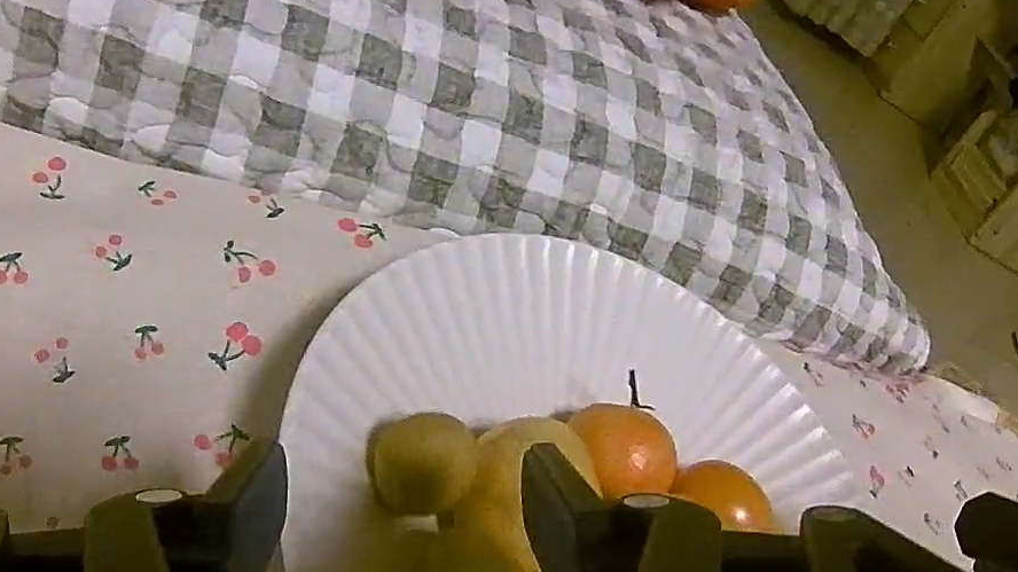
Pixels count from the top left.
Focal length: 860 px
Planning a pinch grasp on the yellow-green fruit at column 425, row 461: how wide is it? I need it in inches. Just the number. 1.1
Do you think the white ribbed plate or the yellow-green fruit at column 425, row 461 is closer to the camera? yellow-green fruit
